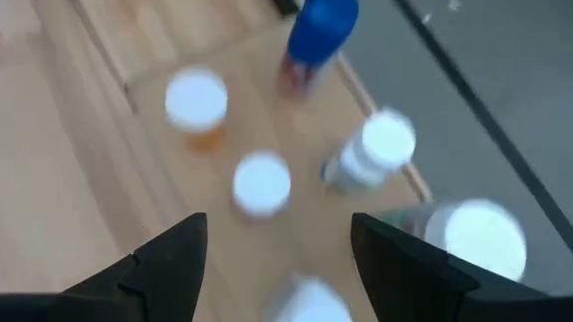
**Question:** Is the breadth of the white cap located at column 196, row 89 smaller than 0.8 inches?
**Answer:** no

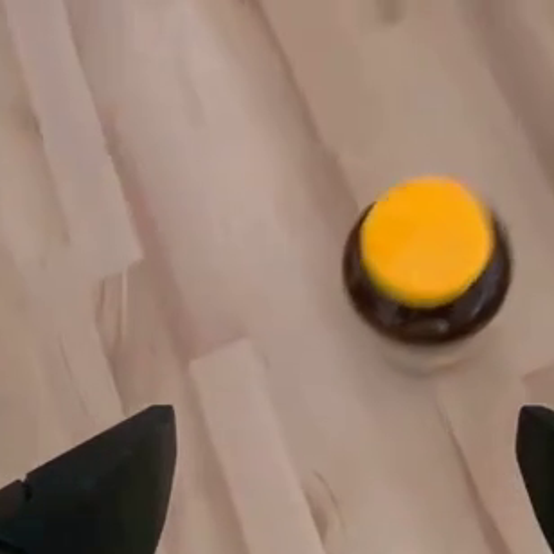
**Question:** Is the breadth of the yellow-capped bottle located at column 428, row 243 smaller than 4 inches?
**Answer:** yes

